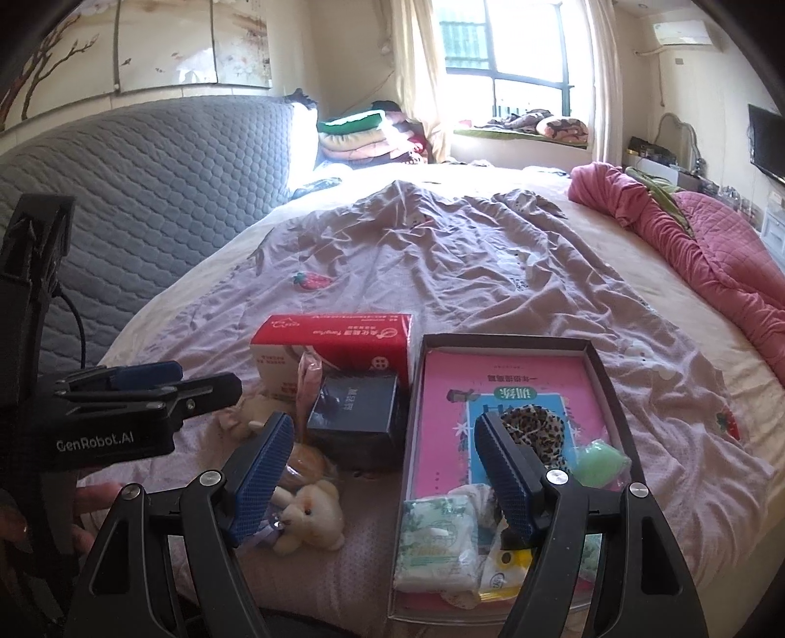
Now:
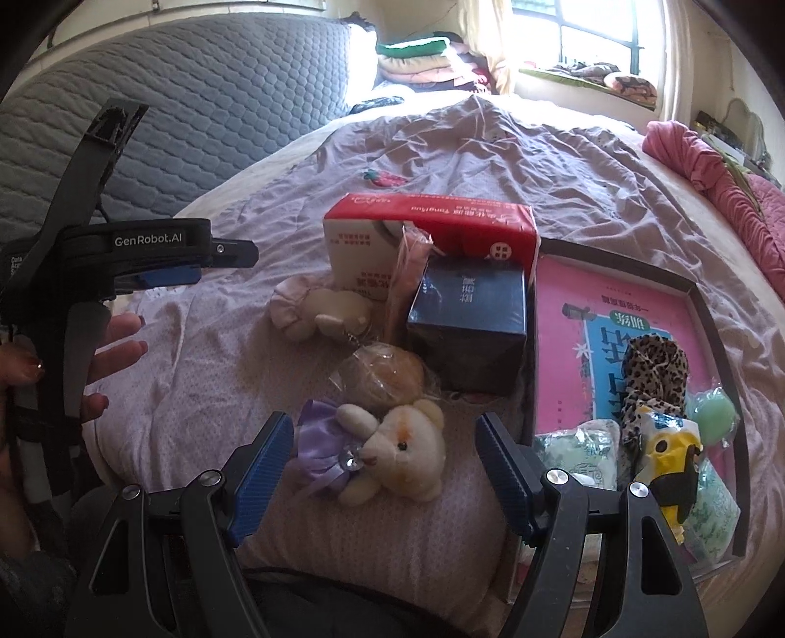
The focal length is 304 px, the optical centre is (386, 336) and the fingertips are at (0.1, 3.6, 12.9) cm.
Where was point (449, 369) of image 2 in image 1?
[344, 457]
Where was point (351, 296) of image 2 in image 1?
[274, 404]
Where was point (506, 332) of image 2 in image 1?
[373, 431]
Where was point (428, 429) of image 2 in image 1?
[325, 500]
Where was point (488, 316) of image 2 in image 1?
[363, 419]
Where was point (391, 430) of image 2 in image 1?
[299, 501]
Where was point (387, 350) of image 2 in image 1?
[295, 447]
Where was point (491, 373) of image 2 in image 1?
[375, 458]
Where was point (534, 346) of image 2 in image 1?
[406, 435]
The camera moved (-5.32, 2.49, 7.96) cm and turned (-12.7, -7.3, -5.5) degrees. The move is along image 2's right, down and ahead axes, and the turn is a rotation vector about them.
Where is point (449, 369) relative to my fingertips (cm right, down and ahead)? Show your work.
In image 1: (344, 457)
Lens distortion: too large to triangulate
Depth by eye ≈ 20.1 cm
Right of the camera = (x - centre x) · depth / focal length = (449 - 386) · 20.1 / 304 = 4.2 cm
Down from the camera = (y - centre y) · depth / focal length = (369 - 336) · 20.1 / 304 = 2.2 cm
From the fingertips = (right, down, depth) - fingertips = (4.2, 2.2, 20.1) - (0.1, 3.6, 12.9) = (4.1, -1.4, 7.2) cm
Would closing now pinch that exact spot? no
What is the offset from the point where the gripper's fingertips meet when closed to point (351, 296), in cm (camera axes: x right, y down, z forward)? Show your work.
In image 1: (274, 404)
Lens distortion: too large to triangulate
Depth by eye ≈ 23.8 cm
Right of the camera = (x - centre x) · depth / focal length = (351 - 386) · 23.8 / 304 = -2.7 cm
Down from the camera = (y - centre y) · depth / focal length = (296 - 336) · 23.8 / 304 = -3.1 cm
From the fingertips = (right, down, depth) - fingertips = (-2.7, -3.1, 23.8) - (0.1, 3.6, 12.9) = (-2.8, -6.7, 10.9) cm
Would closing now pinch that exact spot? no
